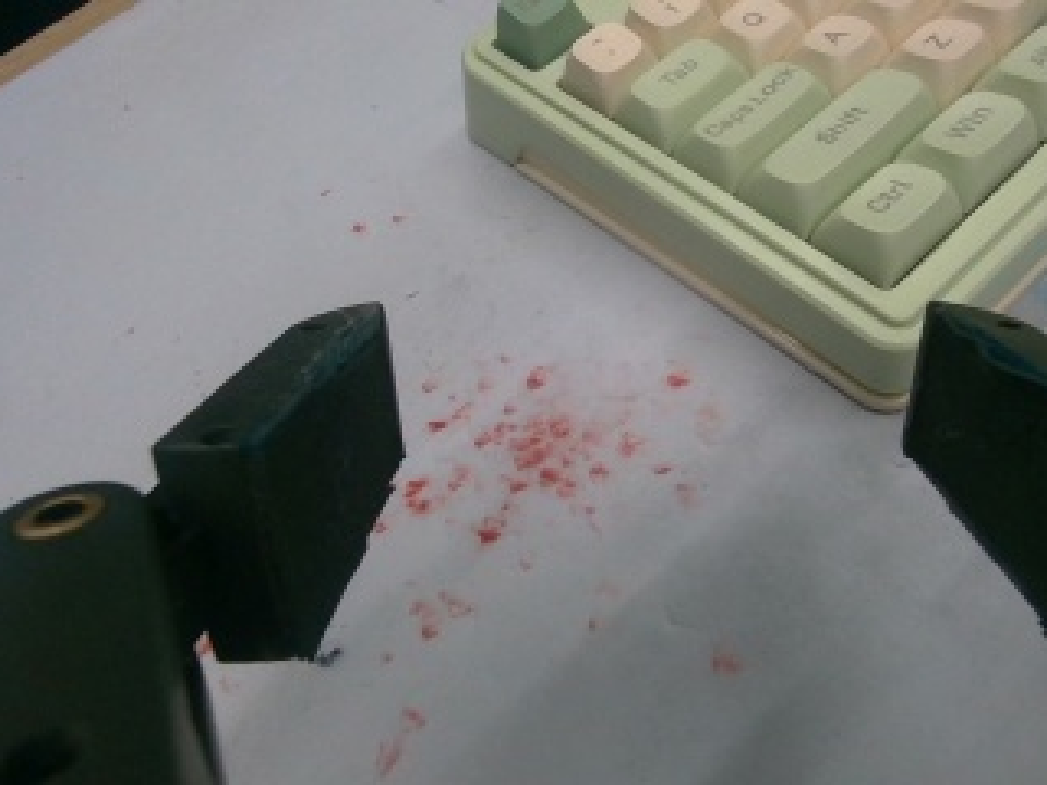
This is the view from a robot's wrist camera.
Turn this picture through a half turn: is the Ctrl key at (901,214) then on the right or left of it?
=> Left
For a grab at the centre of this view, which way would the grab be too far relative to the Ctrl key at (901,214), right or left?
=> Left
